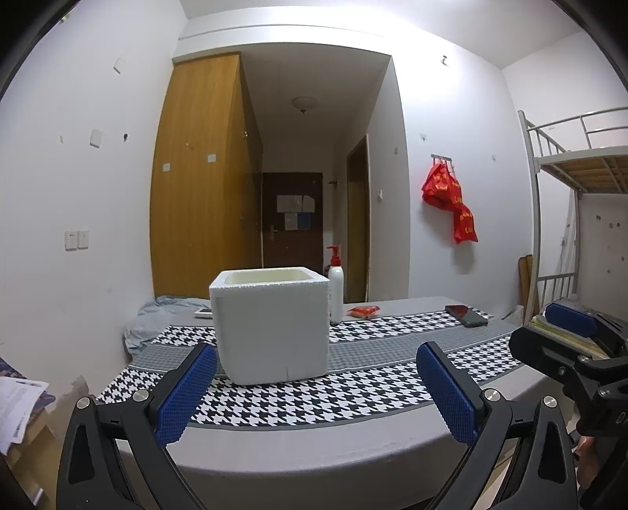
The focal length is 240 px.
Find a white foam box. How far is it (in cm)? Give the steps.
Location: (271, 316)
Opposite edges: (215, 328), (329, 323)
Size in pixels = √((329 − 215)² + (328 − 323)²) = 114 px
Real size ≈ 16.7 cm
Distance from the camera = focal length × real size / size in pixels = 240 × 16.7 / 114 = 35.2 cm
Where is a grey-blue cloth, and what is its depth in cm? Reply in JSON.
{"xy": [156, 316], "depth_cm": 123.5}
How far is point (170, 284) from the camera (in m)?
1.515
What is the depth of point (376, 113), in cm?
189.0
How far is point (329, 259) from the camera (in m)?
4.220
